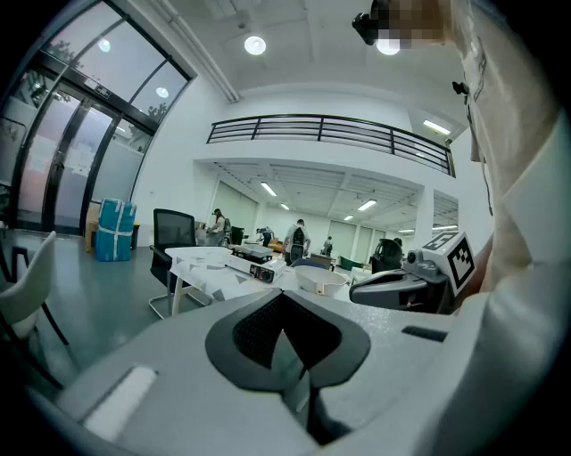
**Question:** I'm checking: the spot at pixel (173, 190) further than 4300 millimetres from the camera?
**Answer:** no

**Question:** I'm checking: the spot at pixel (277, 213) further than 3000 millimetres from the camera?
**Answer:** yes

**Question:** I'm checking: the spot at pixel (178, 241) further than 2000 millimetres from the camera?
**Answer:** no

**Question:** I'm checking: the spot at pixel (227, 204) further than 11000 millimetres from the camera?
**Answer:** no

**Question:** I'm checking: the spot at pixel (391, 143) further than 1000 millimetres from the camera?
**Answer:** yes

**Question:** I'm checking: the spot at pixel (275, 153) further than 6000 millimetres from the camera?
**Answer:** no

